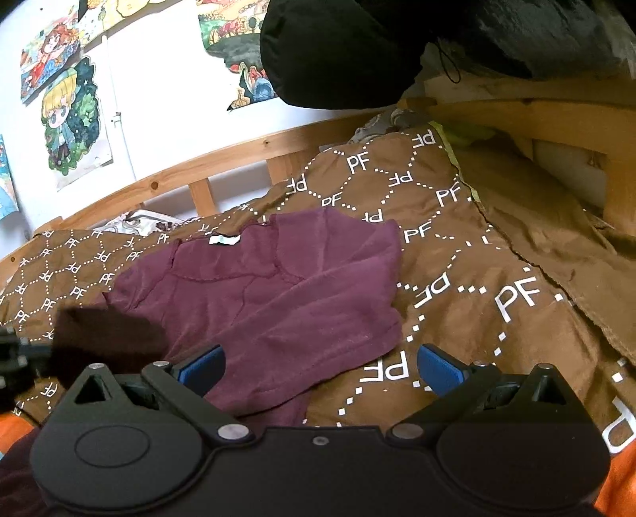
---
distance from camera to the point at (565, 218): 211 mm
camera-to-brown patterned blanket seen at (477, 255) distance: 213 mm
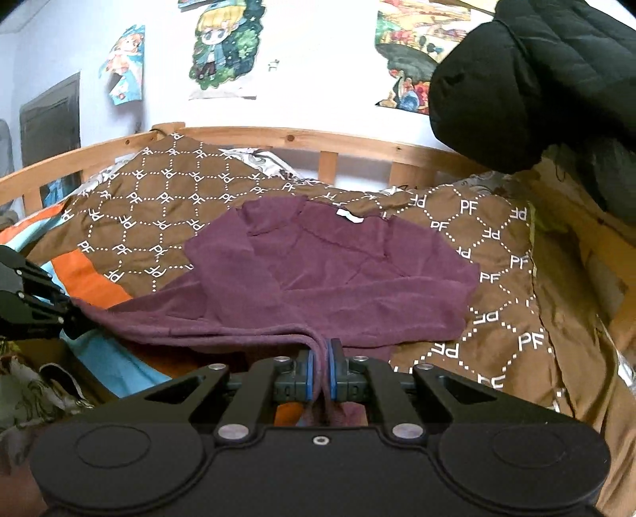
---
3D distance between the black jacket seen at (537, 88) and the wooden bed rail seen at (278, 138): 642 mm
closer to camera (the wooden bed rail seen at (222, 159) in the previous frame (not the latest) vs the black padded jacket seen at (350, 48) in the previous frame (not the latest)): the black padded jacket
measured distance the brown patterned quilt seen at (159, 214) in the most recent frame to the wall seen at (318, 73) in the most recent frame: 566 mm
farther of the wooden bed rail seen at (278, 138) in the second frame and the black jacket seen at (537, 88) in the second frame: the wooden bed rail
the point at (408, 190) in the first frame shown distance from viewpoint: 351 mm
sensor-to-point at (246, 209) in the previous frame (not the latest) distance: 448 mm
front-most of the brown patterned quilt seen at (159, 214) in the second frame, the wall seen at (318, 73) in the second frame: the brown patterned quilt
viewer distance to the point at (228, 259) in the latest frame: 454 mm
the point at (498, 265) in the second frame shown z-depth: 418 mm
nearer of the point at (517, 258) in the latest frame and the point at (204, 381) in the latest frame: the point at (204, 381) in the latest frame
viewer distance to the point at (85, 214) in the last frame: 417 mm
